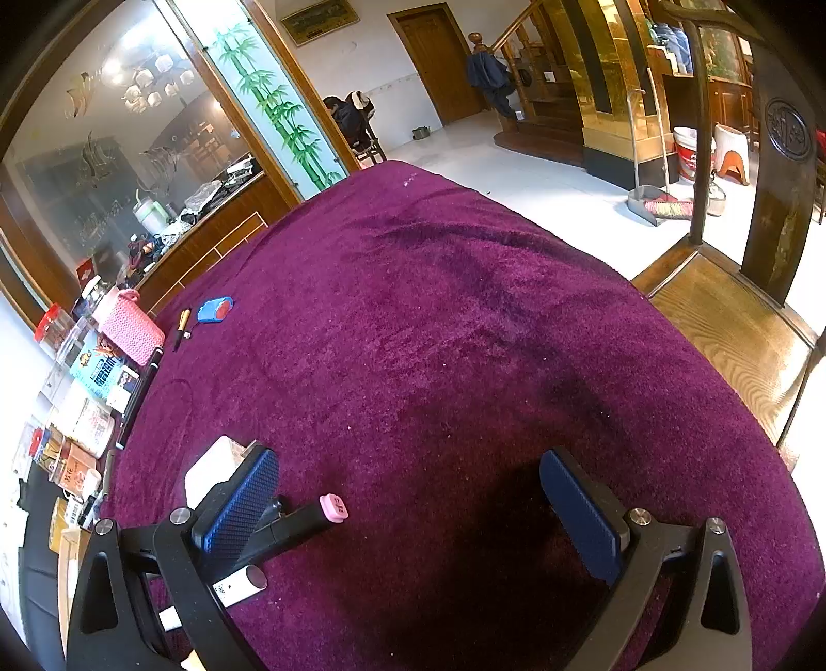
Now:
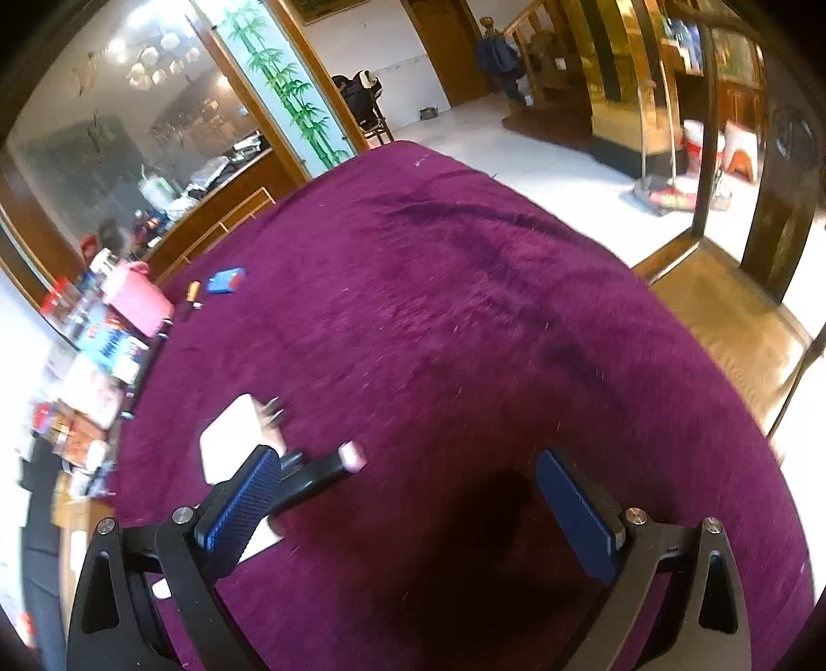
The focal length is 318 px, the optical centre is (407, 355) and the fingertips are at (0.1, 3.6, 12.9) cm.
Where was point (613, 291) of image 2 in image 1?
[617, 314]
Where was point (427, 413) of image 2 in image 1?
[415, 460]
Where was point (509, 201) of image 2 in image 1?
[500, 218]
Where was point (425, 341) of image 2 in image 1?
[412, 378]
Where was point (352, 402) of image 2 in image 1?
[336, 445]
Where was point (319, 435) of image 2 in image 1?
[301, 480]
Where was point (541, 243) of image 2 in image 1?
[536, 264]
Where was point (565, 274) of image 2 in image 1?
[563, 298]
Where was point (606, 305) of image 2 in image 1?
[610, 330]
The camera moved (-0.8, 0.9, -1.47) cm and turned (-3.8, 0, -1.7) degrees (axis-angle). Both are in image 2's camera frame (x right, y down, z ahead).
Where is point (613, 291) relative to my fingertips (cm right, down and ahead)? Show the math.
Match in image 1: (617, 314)
Lens distortion: too large to triangulate
Depth ≈ 14.5 cm
Right of the camera ≈ 11.2 cm
Down from the camera ≈ -3.5 cm
Offset = (right, down, depth) − fingertips = (11.2, -3.5, 14.5) − (0.1, 3.6, 12.9) = (11.1, -7.1, 1.6) cm
Would the fingertips close on that exact spot? no
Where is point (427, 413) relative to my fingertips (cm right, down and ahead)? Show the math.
Match in image 1: (415, 460)
Lens distortion: too large to triangulate
Depth ≈ 15.8 cm
Right of the camera = (x − centre x) × depth / focal length = (427 − 407) × 15.8 / 318 = 1.0 cm
Down from the camera = (y − centre y) × depth / focal length = (413 − 355) × 15.8 / 318 = 2.9 cm
Offset = (right, down, depth) − fingertips = (1.0, 2.9, 15.8) − (0.1, 3.6, 12.9) = (0.9, -0.7, 2.9) cm
Would the fingertips close on that exact spot? no
